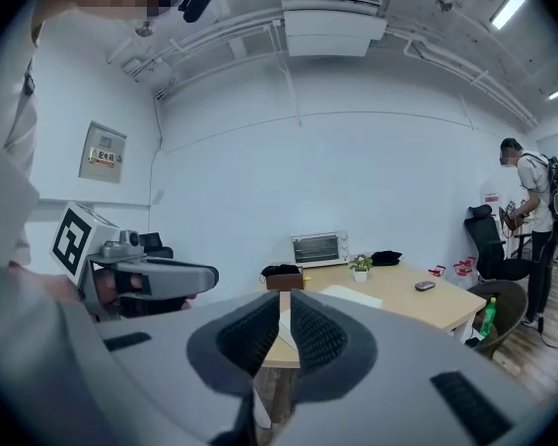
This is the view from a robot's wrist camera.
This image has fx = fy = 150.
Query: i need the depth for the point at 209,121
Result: Roughly 137.4 cm.
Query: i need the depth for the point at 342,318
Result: Roughly 6.3 cm.
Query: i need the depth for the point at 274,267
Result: Roughly 85.3 cm.
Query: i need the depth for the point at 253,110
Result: Roughly 130.7 cm.
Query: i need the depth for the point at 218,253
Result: Roughly 140.3 cm.
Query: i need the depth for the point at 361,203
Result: Roughly 121.7 cm.
